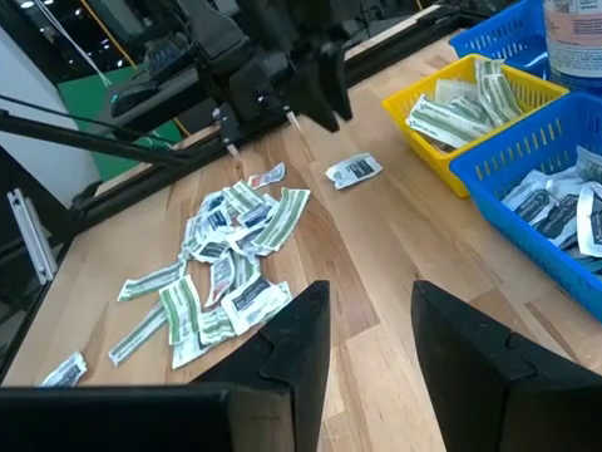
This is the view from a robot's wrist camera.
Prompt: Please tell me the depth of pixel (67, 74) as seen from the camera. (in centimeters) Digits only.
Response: 329.9

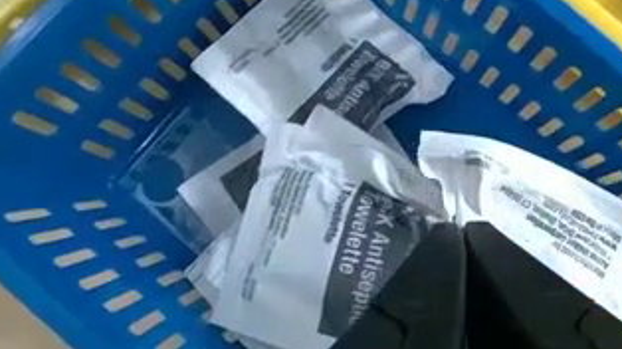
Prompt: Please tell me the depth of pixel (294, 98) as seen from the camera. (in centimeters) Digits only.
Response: 16.4

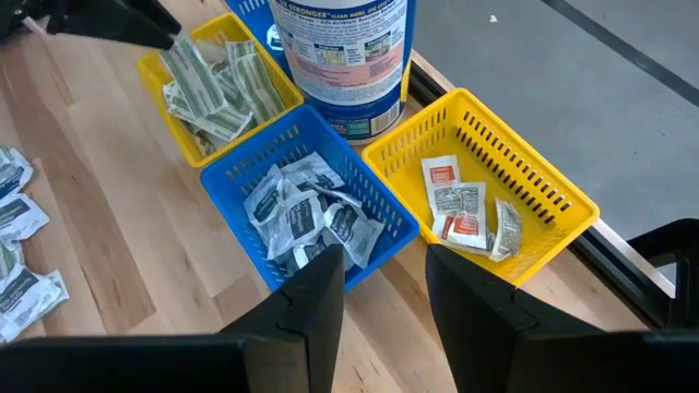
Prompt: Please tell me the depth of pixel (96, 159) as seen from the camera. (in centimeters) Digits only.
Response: 37.1

